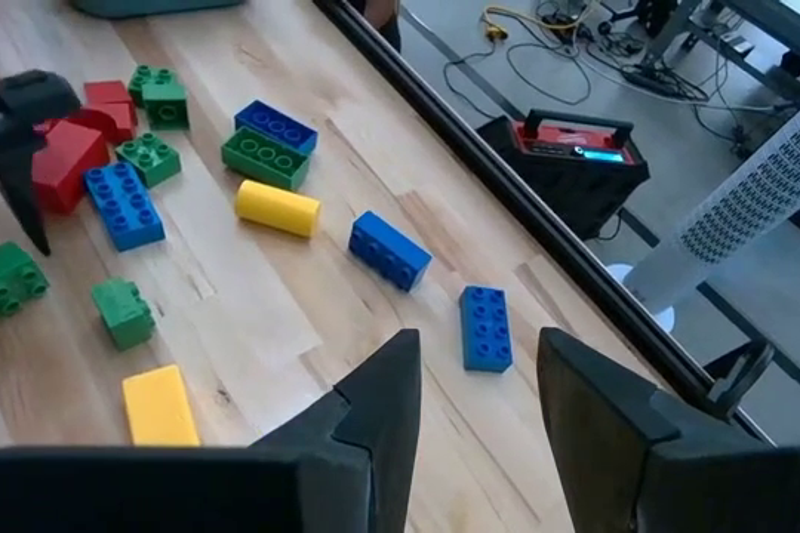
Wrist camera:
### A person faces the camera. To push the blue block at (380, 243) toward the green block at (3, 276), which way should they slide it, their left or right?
right

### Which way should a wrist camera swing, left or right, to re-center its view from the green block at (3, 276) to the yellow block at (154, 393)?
right

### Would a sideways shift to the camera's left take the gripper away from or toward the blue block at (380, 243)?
toward

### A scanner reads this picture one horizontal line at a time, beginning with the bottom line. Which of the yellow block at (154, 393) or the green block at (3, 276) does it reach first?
the yellow block

